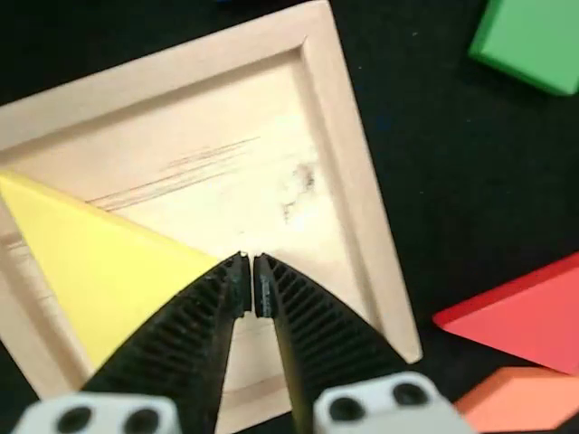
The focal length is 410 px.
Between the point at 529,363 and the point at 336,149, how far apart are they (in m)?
0.127

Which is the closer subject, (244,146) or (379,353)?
(379,353)

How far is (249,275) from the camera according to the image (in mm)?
126

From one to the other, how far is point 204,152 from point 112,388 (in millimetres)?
66

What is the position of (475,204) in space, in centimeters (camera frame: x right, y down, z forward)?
(6.8, -0.2, 14.6)

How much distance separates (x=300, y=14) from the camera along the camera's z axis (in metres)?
0.111

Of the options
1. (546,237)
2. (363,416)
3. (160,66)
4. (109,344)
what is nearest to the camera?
(363,416)

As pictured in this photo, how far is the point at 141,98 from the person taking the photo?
110mm

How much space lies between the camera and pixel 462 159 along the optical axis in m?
0.141

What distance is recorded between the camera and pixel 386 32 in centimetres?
12.5

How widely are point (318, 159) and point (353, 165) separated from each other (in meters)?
0.011

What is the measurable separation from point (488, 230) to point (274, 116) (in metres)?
0.090

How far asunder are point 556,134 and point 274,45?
0.106m

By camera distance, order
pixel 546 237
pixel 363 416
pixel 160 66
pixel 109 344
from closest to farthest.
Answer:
pixel 363 416 < pixel 160 66 < pixel 109 344 < pixel 546 237

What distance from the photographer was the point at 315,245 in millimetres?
136

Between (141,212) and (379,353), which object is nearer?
(379,353)

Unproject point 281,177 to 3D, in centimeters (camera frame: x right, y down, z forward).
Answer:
(-0.1, -1.0, 12.7)

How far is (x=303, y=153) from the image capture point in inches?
4.97

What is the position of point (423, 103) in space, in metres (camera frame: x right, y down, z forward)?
(0.045, -0.035, 0.133)

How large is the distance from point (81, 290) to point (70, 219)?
0.022 metres

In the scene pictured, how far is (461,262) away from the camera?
152mm

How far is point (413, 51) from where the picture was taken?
0.128 metres

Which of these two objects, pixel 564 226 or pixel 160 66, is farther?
pixel 564 226
